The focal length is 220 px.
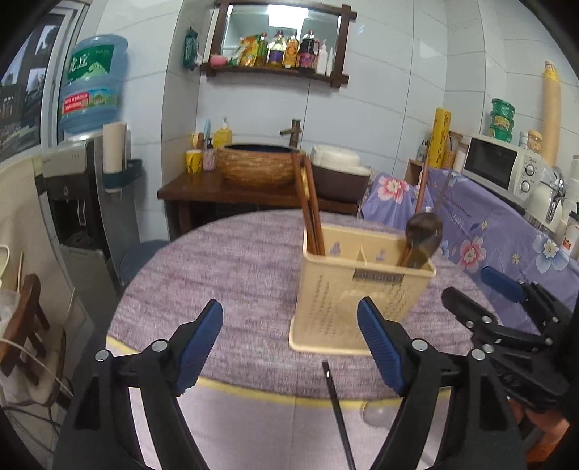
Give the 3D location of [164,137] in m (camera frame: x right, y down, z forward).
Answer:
(-0.504, -0.422, 0.710)

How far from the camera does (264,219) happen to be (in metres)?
0.595

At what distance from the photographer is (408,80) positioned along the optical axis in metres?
0.920

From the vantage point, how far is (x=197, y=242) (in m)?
0.458

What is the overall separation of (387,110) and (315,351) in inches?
51.18

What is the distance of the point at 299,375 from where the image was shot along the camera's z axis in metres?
0.240

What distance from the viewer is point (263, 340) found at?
0.918 feet

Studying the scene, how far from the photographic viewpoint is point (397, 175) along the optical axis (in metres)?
1.244

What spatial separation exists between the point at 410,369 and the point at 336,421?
197 mm

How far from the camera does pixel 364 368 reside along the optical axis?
252mm

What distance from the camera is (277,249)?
48.0cm

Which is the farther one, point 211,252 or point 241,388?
point 211,252

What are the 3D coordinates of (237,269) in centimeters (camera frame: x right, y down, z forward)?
(-9.8, 5.0, 40.2)

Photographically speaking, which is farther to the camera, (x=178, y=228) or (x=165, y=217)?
(x=178, y=228)

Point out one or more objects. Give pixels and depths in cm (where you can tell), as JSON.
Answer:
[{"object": "microwave", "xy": [503, 168]}, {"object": "cream plastic utensil holder", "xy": [358, 297]}, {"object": "round table", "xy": [224, 275], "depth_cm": 38.5}, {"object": "woven basin", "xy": [259, 165], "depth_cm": 75.8}, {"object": "water dispenser", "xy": [91, 163]}]

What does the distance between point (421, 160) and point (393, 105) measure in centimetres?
37.9

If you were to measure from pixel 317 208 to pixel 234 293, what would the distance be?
0.667ft

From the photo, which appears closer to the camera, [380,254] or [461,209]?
[380,254]
